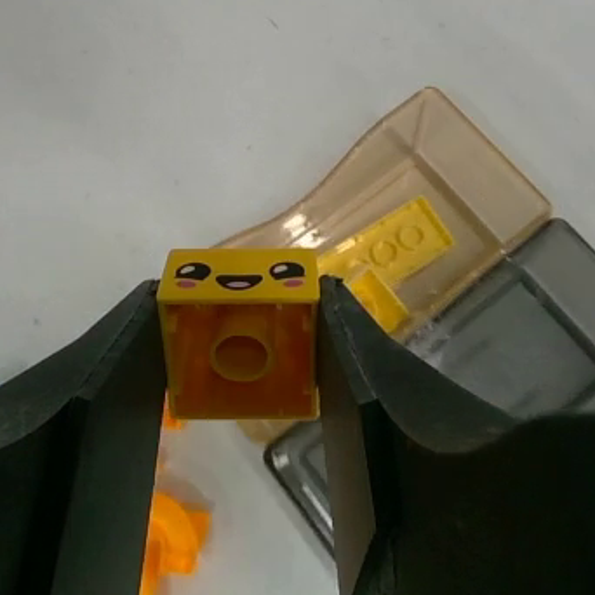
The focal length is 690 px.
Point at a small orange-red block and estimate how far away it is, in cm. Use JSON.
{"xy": [239, 308], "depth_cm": 13.4}
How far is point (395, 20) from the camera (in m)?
0.404
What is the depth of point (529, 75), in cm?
38.4
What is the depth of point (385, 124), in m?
0.383
